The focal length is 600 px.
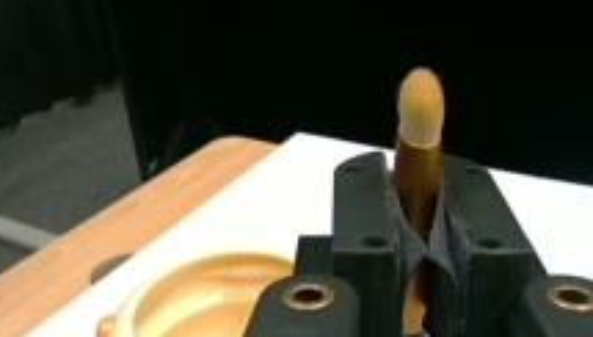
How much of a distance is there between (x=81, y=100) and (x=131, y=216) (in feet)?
7.797

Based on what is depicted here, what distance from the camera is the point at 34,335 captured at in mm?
395

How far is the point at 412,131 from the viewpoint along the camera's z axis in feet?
0.331

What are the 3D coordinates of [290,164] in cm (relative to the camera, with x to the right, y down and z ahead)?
(-0.4, -0.3, 58.9)

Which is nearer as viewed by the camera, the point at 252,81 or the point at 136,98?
the point at 252,81

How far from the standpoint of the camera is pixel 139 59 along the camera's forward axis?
1.503m

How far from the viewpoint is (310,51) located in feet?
3.962

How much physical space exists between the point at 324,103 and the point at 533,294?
117.2 centimetres

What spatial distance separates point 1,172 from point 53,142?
25.8cm

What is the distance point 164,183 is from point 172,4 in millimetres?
840

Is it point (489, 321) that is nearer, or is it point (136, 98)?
point (489, 321)

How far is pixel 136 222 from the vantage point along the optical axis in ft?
1.810

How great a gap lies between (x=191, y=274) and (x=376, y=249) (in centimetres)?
21.8

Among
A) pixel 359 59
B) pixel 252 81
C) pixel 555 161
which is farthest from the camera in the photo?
pixel 252 81

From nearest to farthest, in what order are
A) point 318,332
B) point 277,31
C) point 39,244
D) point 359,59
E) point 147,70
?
point 318,332 < point 359,59 < point 277,31 < point 147,70 < point 39,244

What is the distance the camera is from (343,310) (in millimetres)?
72

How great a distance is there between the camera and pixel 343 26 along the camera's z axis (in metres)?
1.137

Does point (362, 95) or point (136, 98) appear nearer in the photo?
point (362, 95)

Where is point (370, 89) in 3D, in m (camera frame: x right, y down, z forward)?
(0.144, -0.148, 1.152)

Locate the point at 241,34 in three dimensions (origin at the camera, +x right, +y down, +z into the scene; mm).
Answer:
(-109, -275, 1301)

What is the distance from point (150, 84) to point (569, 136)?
1.004 m

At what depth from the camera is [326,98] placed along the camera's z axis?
1.228 metres

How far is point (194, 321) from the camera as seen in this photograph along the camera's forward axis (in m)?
0.294
